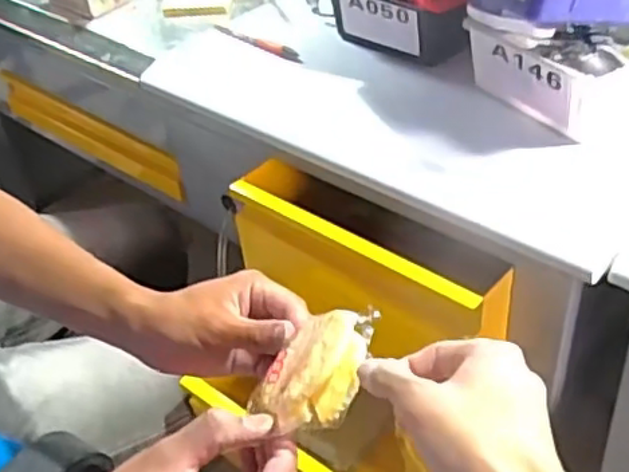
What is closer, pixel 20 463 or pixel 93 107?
pixel 20 463

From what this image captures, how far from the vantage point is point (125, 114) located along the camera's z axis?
1.429 meters

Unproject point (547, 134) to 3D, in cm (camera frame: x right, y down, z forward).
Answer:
(18.8, -8.1, 61.0)

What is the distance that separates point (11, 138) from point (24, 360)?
74.4 centimetres

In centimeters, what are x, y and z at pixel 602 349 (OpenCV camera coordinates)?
(23.9, 9.4, 62.8)

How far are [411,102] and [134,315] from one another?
1.015 feet

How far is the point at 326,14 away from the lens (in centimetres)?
82.8

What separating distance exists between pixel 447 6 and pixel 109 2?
44.6 centimetres

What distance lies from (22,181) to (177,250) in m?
0.624

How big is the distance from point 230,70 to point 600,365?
451 millimetres

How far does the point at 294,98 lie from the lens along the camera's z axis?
0.718 meters

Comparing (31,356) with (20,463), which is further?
(31,356)

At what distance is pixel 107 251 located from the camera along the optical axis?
3.035 feet

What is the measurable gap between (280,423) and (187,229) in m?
0.665

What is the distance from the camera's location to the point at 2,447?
0.657 m

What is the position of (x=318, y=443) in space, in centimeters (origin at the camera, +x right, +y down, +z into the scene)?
(0.4, 21.4, 78.5)

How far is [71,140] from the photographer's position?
3.796 feet

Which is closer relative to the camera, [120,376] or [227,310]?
[227,310]

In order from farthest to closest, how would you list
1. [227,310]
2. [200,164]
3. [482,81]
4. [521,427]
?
[200,164], [482,81], [227,310], [521,427]

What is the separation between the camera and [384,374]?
1.265ft

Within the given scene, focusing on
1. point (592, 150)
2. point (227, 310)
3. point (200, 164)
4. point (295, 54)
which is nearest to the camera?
point (227, 310)

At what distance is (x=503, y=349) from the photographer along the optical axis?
393 mm

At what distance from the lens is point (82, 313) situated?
57.4 cm
